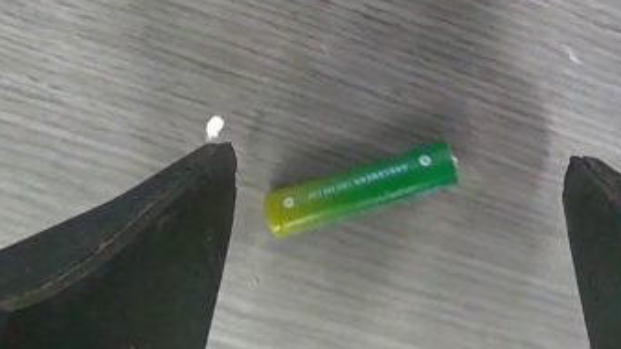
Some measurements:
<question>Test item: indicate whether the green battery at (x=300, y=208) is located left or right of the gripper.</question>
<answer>Left</answer>
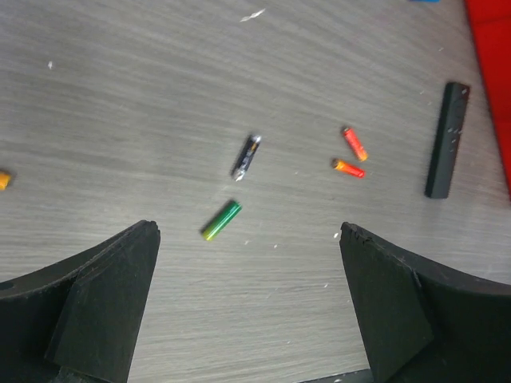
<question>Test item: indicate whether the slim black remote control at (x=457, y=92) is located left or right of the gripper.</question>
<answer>Right</answer>
